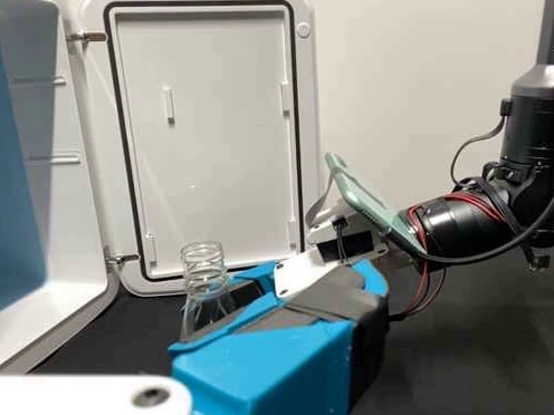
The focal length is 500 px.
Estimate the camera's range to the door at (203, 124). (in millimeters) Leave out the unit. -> 600
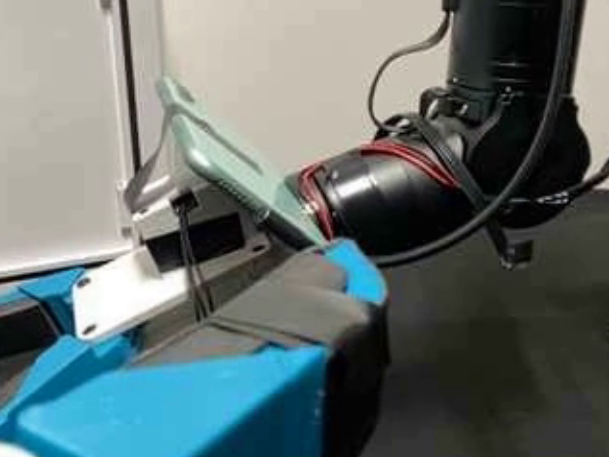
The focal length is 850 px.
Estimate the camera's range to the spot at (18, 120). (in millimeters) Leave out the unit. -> 593
